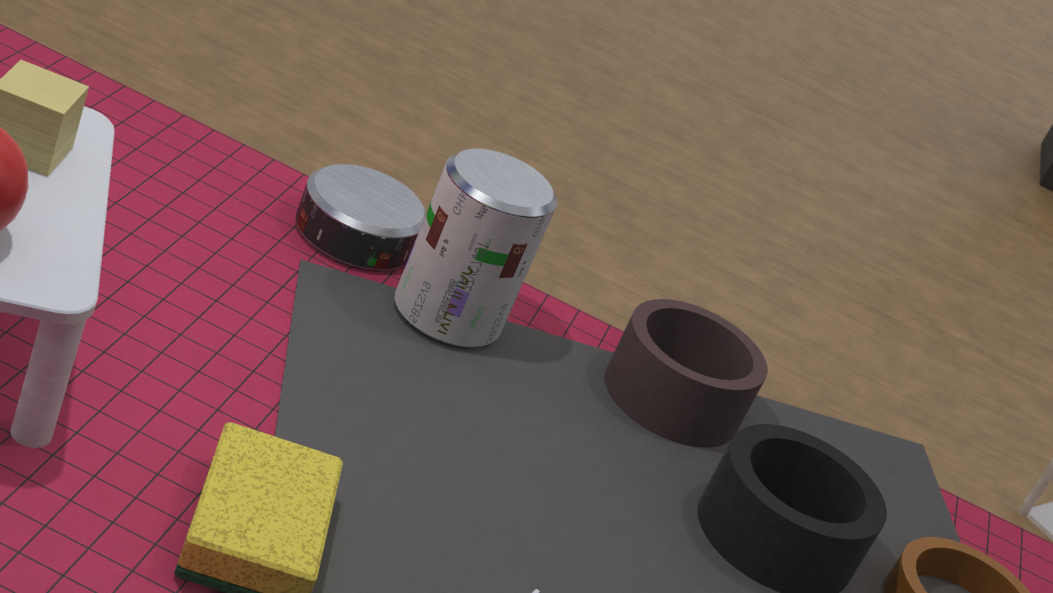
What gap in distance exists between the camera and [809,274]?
291.1cm

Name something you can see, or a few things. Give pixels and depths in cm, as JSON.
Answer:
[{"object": "sponge", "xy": [261, 515], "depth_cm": 85.6}, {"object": "can", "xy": [475, 248], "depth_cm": 105.8}]

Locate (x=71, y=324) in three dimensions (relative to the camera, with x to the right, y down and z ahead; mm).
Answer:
(-223, 14, 842)

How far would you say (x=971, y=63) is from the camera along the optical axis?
167.69 inches

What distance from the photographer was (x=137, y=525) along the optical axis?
33.87 inches

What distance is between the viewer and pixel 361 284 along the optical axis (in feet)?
3.68

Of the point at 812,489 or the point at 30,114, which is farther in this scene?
the point at 812,489

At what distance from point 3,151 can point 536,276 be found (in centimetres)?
176.1

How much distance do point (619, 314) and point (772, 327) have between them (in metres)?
0.29

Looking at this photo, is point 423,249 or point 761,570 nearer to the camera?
point 761,570

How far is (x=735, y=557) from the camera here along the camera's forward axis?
3.320 feet

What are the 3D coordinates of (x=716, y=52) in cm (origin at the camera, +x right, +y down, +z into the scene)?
(40.3, -51.8, 365.1)

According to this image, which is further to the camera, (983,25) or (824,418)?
(983,25)

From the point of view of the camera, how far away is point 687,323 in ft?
3.80

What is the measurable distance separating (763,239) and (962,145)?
970 millimetres

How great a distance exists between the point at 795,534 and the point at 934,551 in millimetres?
128

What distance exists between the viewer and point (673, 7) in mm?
3787

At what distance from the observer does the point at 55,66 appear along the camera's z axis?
121.7 centimetres
